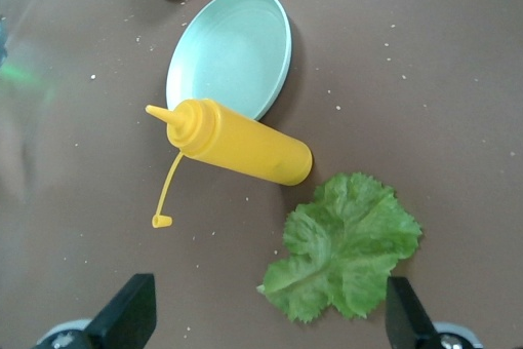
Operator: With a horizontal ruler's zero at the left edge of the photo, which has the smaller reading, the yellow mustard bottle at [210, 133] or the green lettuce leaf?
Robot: the yellow mustard bottle
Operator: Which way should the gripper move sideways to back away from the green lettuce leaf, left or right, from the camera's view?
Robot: left
